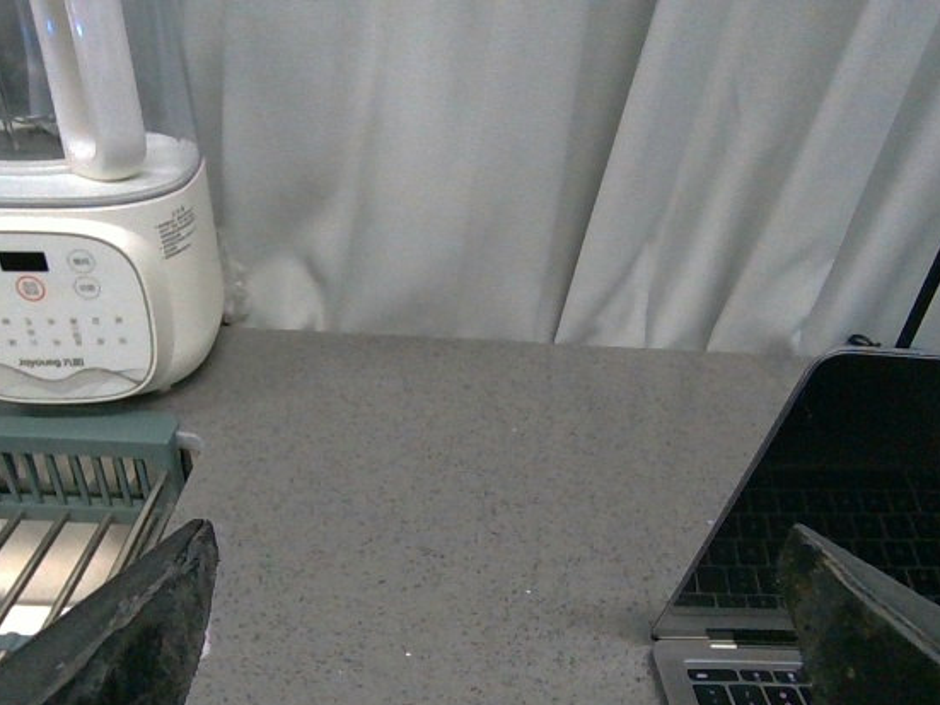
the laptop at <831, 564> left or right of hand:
right
